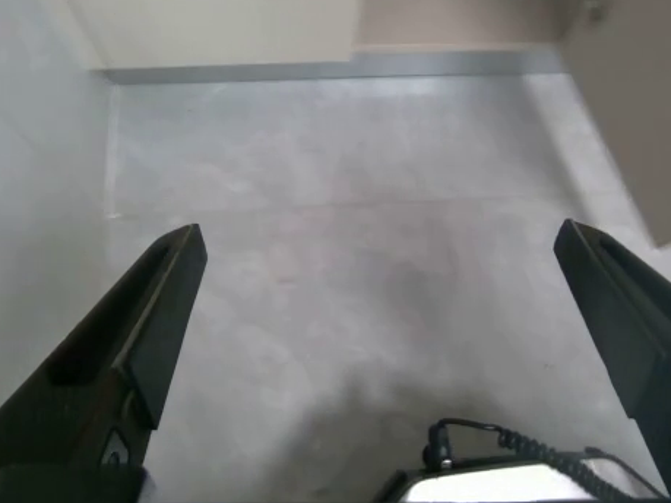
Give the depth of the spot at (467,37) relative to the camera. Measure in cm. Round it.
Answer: Maybe 80 cm.
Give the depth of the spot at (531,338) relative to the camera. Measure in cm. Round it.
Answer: Maybe 80 cm.
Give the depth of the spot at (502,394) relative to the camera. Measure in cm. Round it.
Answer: Maybe 77 cm.
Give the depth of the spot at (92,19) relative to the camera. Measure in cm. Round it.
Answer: Maybe 68 cm.
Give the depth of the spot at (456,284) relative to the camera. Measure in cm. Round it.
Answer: Maybe 83 cm.
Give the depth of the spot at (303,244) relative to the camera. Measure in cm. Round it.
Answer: Maybe 83 cm.
